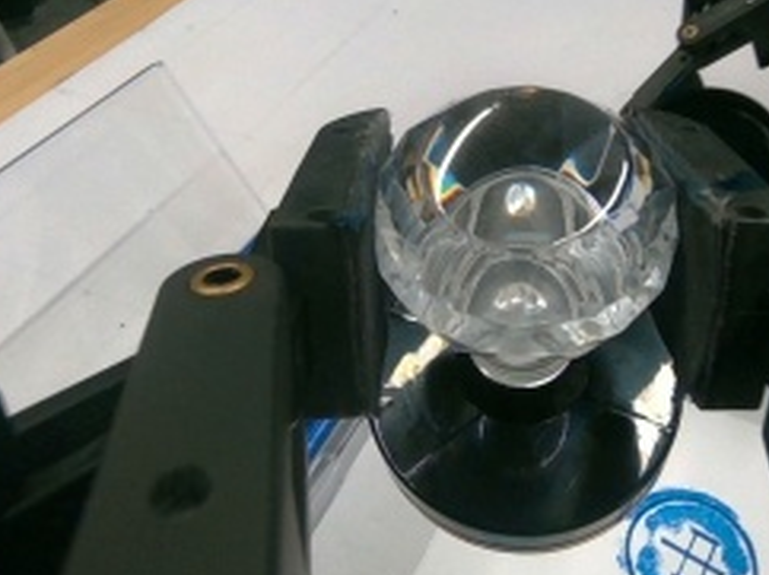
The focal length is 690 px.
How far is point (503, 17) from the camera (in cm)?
47.0
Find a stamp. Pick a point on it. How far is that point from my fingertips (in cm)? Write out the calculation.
Where the fingertips would meet: pixel (505, 183), depth ≈ 10.8 cm
Stamp: pixel (684, 554), depth ≈ 21.7 cm
Ahead = object depth - fingertip depth = 21.7 - 10.8 = 10.9 cm
Right of the fingertips ≈ 6.2 cm
Down from the fingertips ≈ 11.2 cm
Total distance = sqrt(ahead^2 + right^2 + down^2) = sqrt(10.9^2 + 6.2^2 + 11.2^2) = 16.8 cm
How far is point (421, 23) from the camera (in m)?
0.469
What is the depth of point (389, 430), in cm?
10.3
